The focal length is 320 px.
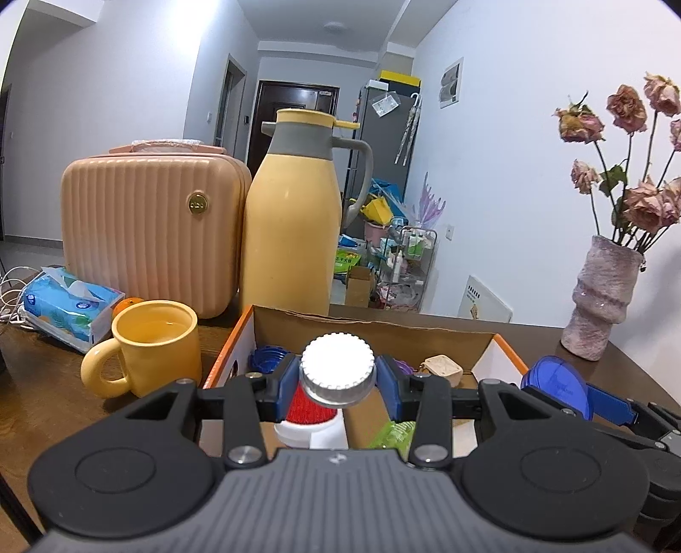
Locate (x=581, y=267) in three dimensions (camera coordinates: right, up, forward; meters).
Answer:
(0.752, 0.050, 0.777)

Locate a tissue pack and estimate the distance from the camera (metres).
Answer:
(70,308), 0.288 metres

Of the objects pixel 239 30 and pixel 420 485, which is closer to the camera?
pixel 420 485

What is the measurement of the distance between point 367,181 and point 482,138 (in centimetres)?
141.2

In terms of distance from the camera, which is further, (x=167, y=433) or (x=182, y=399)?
(x=182, y=399)

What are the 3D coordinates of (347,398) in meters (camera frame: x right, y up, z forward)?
(0.004, -0.051, 0.136)

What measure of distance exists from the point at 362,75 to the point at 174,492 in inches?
192.18

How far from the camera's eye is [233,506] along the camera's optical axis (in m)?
0.043

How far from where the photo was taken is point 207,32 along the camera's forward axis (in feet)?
6.331

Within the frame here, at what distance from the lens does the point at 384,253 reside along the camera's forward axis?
2.359m

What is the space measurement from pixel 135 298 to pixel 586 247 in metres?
1.113

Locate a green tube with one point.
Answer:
[394,434]

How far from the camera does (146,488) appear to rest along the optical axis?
42 mm

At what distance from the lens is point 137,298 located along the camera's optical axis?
36.8 cm

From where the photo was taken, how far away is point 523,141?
3.591 ft

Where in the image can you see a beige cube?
(443, 368)

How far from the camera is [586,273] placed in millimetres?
488

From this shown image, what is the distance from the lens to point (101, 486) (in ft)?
0.125

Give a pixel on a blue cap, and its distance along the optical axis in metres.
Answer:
[266, 357], 0.361 metres

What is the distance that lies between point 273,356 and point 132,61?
307.1 cm

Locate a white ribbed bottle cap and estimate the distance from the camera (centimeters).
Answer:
(339, 370), 14.2 centimeters

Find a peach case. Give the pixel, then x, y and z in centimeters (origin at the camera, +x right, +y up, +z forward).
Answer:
(149, 229), at (-25.6, 7.3, 37.2)

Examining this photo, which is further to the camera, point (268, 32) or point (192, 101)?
point (268, 32)
